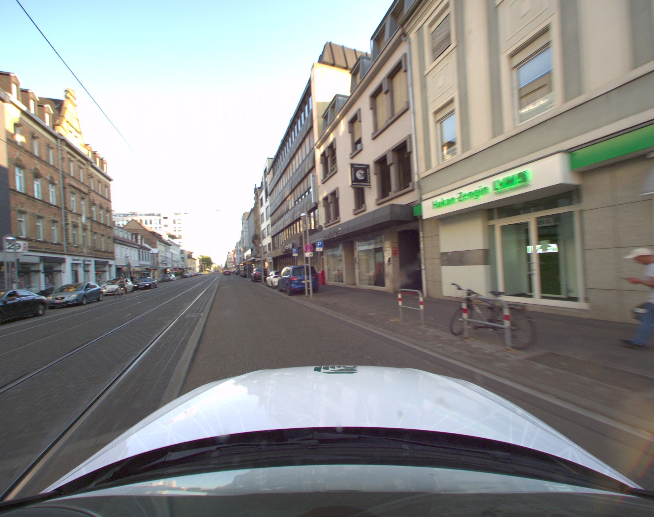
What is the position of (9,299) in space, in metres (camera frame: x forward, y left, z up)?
(11.22, 13.06, -1.65)

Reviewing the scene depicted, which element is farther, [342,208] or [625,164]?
[342,208]

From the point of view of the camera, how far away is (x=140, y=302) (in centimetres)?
1474

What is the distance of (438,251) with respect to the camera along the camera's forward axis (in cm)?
1014

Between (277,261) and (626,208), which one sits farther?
(277,261)

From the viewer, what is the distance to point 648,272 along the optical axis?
391cm

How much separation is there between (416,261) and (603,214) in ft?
26.5

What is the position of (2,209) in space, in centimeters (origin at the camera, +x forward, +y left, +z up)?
(2108, 2483, 367)

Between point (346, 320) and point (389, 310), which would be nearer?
point (346, 320)

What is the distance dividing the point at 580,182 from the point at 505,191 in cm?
144

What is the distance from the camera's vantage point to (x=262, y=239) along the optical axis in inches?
2150

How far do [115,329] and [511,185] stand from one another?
11491 millimetres

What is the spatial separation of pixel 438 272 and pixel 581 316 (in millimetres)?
4587

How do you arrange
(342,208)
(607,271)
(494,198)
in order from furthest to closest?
(342,208), (494,198), (607,271)

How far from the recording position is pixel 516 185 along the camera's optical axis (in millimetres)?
6629

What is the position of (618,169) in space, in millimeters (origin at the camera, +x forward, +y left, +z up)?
(5399, -5968, 1786)

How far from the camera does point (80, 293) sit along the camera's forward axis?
1694 centimetres

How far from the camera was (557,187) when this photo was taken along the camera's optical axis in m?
6.33

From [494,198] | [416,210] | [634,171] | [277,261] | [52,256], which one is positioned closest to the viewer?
[634,171]

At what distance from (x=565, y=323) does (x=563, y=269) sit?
3387 mm

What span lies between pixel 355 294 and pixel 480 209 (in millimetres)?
6730

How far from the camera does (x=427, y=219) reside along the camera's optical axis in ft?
34.9

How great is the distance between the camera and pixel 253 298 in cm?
1478
